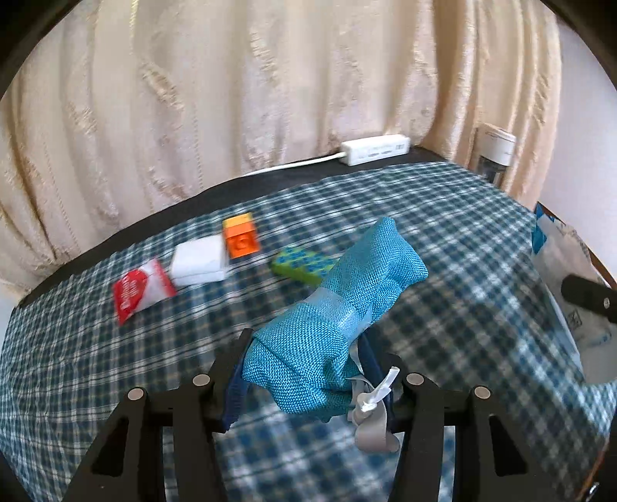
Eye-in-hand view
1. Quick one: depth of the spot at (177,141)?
289 mm
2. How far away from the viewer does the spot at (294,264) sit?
231 mm
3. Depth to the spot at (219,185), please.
382 mm
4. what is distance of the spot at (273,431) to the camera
139 mm
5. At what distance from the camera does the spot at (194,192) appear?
371 mm
